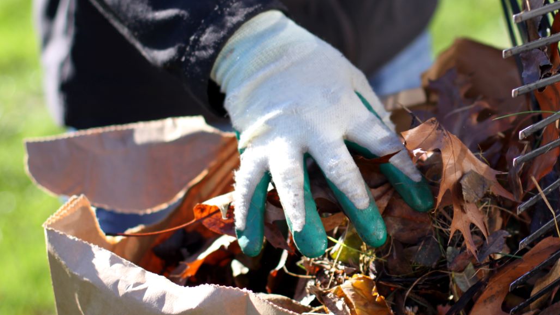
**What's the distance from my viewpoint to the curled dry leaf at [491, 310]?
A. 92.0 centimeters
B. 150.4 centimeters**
A.

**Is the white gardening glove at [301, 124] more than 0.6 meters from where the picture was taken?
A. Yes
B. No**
A.

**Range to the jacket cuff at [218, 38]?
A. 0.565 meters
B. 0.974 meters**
B.

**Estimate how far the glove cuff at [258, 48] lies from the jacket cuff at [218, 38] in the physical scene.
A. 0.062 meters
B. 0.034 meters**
B.

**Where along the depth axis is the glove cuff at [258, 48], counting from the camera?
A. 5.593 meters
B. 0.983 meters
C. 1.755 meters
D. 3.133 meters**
B.

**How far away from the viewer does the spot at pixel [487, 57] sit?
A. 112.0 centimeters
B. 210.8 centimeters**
A.

